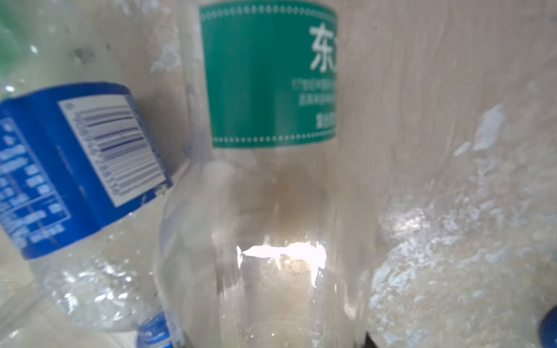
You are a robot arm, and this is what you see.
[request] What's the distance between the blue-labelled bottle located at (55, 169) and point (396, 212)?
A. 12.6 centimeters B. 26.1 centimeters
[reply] A. 12.6 centimeters
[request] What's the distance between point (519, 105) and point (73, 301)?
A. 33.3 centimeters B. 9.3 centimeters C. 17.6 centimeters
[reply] C. 17.6 centimeters
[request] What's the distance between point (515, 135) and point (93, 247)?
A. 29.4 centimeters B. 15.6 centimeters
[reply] B. 15.6 centimeters
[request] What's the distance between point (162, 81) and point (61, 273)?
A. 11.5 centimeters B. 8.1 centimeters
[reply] B. 8.1 centimeters
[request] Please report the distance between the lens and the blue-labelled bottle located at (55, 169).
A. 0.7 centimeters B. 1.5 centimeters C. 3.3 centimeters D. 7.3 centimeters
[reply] D. 7.3 centimeters
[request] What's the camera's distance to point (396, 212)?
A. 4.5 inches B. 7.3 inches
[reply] A. 4.5 inches
